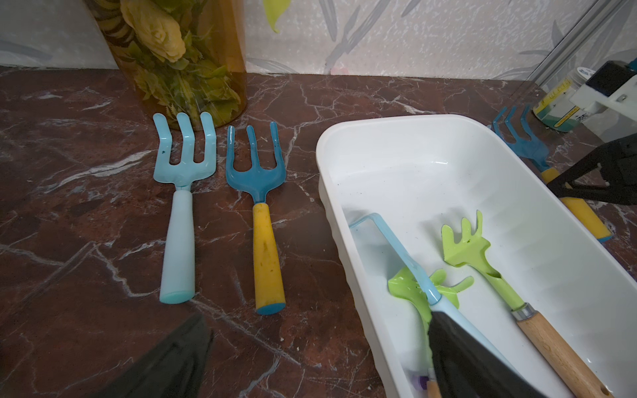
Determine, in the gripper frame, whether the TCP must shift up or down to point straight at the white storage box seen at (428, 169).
You'd move down.
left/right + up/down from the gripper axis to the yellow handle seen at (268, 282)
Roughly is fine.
It's 0.04 m left and 0.06 m down in the gripper's frame.
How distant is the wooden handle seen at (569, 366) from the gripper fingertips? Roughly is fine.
It measures 0.27 m.
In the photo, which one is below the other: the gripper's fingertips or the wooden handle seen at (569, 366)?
In the photo, the wooden handle seen at (569, 366) is below the gripper's fingertips.
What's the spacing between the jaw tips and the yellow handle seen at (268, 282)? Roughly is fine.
0.11 m, roughly.
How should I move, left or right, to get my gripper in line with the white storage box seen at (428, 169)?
Right, judging by the image.
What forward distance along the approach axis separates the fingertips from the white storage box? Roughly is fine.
Approximately 0.25 m.
